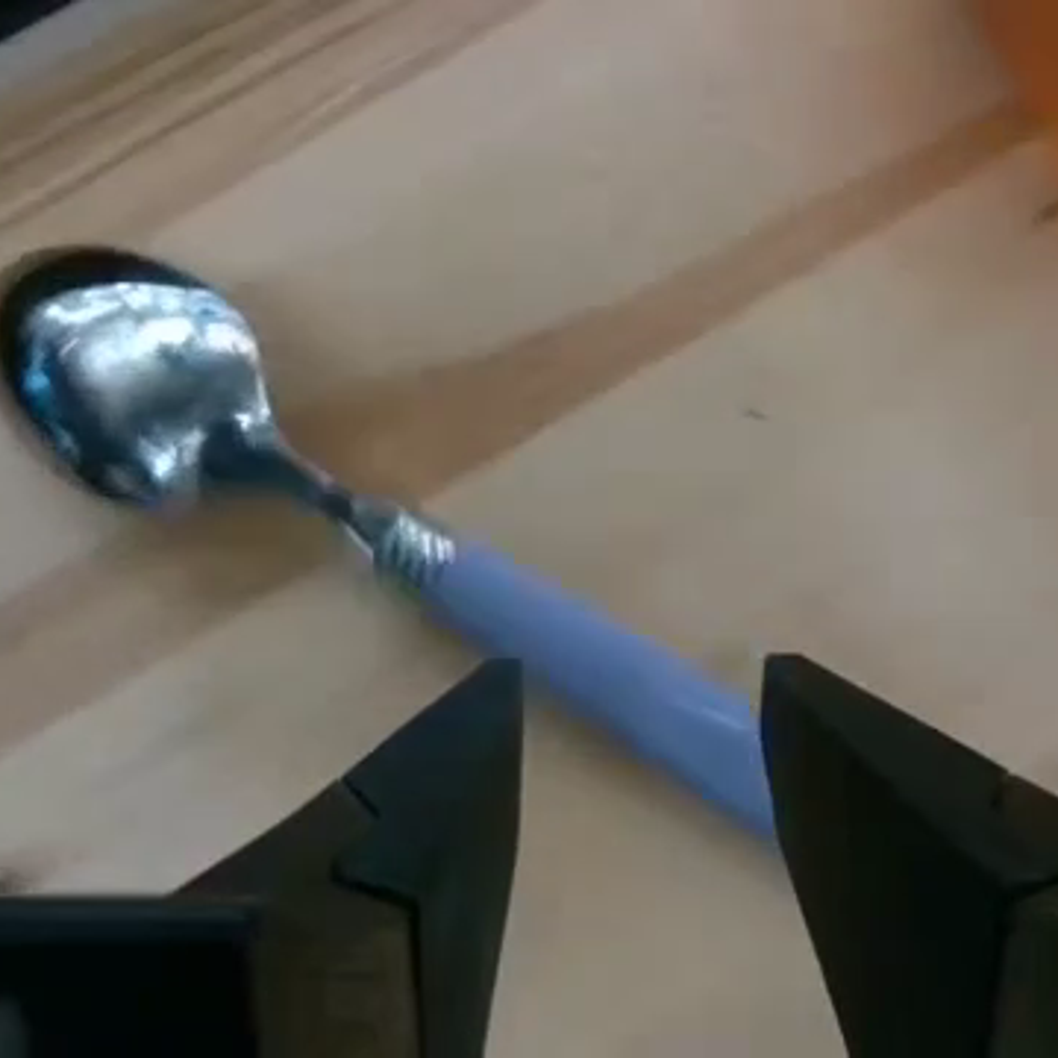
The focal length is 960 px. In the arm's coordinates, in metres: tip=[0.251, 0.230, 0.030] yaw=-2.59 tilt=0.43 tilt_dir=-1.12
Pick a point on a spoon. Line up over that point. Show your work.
Spoon: at (136, 365)
Where the gripper would land: (626, 683)
Error right in the image ~ -0.071 m
Error up in the image ~ 0.046 m
Image right, in the arm's axes = (cos(yaw), sin(yaw)) = (cos(-2.59), sin(-2.59)) = (-0.852, -0.524)
Image up, in the arm's axes = (-sin(yaw), cos(yaw)) = (0.524, -0.852)
Move = error right * image right + error up * image up = -0.071 * (-0.852, -0.524) + 0.046 * (0.524, -0.852) = (0.085, -0.002) m
New position = tip + move = (0.251, 0.230) + (0.085, -0.002) = (0.336, 0.228) m
Length of the move = sqrt(0.085**2 + (-0.002)**2) = 0.085 m
Lined up before moving (within 0.02 m)? 0.085 >= 0.02, so no
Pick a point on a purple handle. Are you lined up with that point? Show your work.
Purple handle: at (562, 648)
Where the gripper would land: (626, 683)
Error right in the image ~ -0.009 m
Error up in the image ~ 0.006 m
Image right, in the arm's axes = (cos(yaw), sin(yaw)) = (cos(-2.59), sin(-2.59)) = (-0.852, -0.524)
Image up, in the arm's axes = (-sin(yaw), cos(yaw)) = (0.524, -0.852)
Move = error right * image right + error up * image up = -0.009 * (-0.852, -0.524) + 0.006 * (0.524, -0.852) = (0.011, 0.000) m
New position = tip + move = (0.251, 0.230) + (0.011, 0.000) = (0.262, 0.230) m
Length of the move = sqrt(0.011**2 + 0.000**2) = 0.011 m
Lined up (within 0.02 m)? 0.011 < 0.02, so yes
